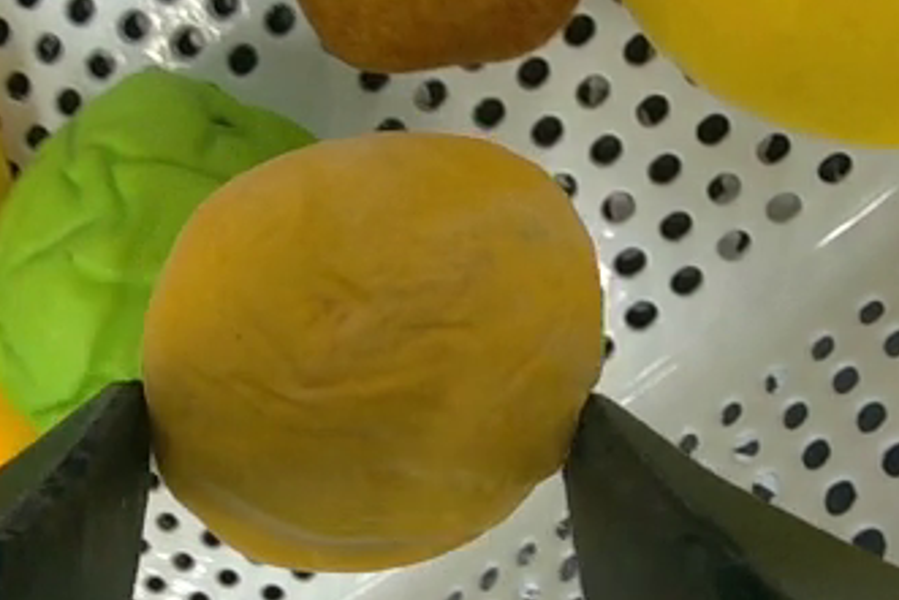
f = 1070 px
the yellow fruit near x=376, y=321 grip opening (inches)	2.3
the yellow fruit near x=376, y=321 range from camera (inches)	4.8
